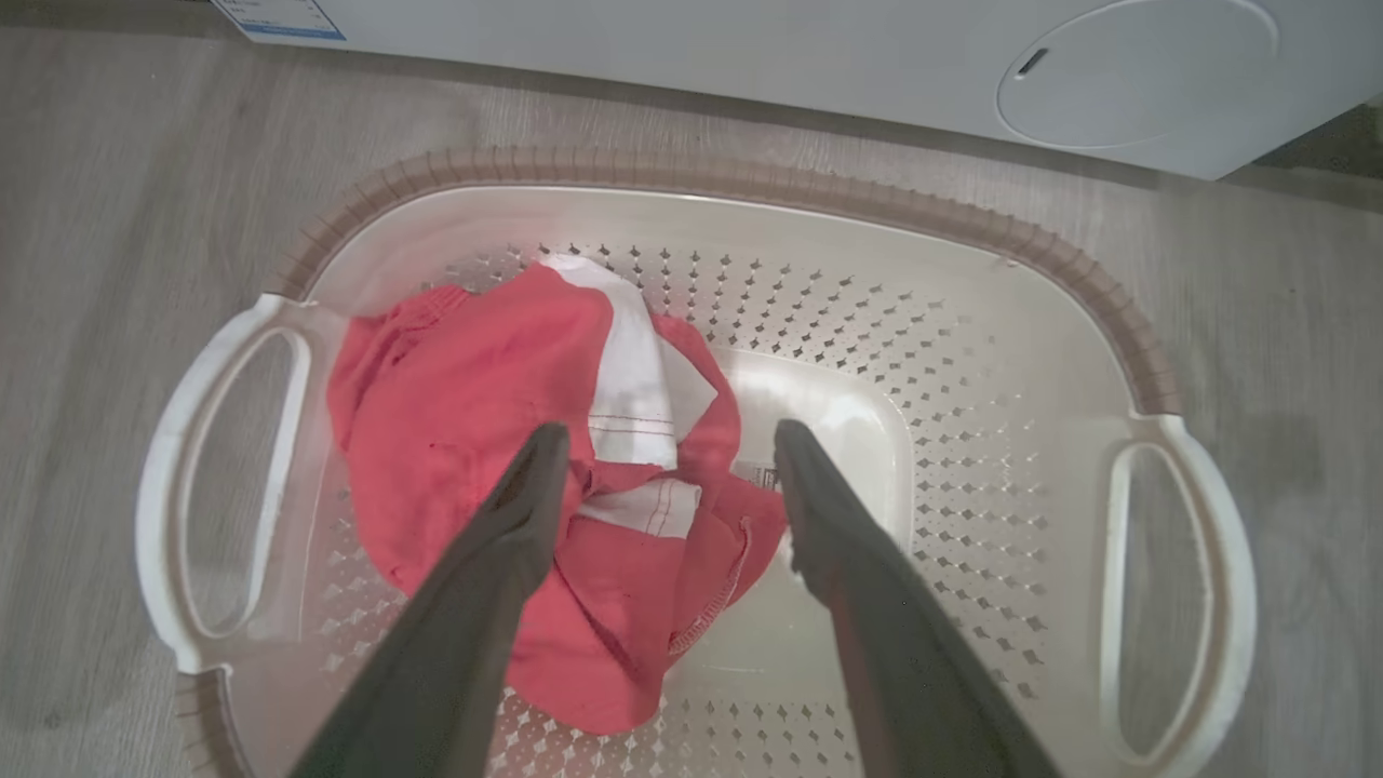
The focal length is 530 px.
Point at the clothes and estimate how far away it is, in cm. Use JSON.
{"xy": [466, 431], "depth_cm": 19.6}
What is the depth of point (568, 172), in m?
0.181
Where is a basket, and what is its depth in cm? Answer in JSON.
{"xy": [972, 358], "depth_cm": 21.1}
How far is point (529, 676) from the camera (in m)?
0.231
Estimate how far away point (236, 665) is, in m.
0.172
